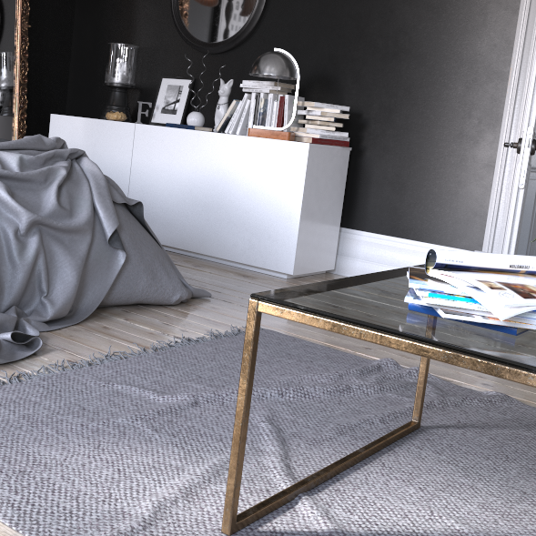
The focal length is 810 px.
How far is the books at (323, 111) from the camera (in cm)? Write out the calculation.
Edges: (306, 111), (340, 111)
True span ≈ 23.0 cm
Span in the image = 340 - 306 = 34 px
Depth = focal length · true span / span in the image = 810 · 23.0 / 34 = 547.9 cm
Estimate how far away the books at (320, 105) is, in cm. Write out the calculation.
Edges: (297, 104), (349, 109)
True span ≈ 35.1 cm
Span in the image = √((349 - 297)² + (109 - 104)²) = 52 px
Depth = focal length · true span / span in the image = 810 · 35.1 / 52 = 546.8 cm
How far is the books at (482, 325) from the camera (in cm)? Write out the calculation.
Edges: (407, 306), (522, 333)
True span ≈ 25.7 cm
Span in the image = √((522 - 407)² + (333 - 306)²) = 118 px
Depth = focal length · true span / span in the image = 810 · 25.7 / 118 = 176.4 cm
